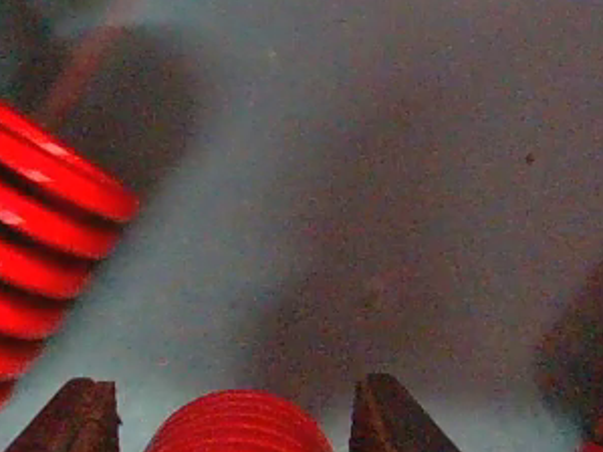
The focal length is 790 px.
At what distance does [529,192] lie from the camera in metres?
0.145

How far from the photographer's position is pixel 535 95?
14.6 centimetres

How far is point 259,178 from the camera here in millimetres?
143

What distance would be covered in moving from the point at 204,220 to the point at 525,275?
0.058 m

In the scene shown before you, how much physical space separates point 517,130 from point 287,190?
0.043 metres

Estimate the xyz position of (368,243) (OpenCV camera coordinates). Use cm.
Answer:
(1.2, 0.3, 14.3)

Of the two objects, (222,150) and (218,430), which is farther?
(222,150)

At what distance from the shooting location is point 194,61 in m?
0.142

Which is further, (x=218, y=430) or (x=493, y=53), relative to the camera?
(x=493, y=53)

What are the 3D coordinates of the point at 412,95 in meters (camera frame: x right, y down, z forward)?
(0.020, -0.024, 0.145)

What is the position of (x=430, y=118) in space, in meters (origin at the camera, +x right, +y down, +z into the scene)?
(0.023, -0.020, 0.145)

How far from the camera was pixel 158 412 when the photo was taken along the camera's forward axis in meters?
0.139

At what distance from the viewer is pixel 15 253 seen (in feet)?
0.372

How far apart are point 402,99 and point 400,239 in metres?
0.025

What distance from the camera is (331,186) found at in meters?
0.143

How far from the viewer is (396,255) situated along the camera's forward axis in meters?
0.144

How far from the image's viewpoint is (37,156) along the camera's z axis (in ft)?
0.374

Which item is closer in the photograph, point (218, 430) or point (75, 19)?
point (218, 430)

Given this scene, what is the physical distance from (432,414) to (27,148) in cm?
8.3

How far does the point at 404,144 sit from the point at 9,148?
0.229 feet

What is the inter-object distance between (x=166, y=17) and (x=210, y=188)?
1.31 inches
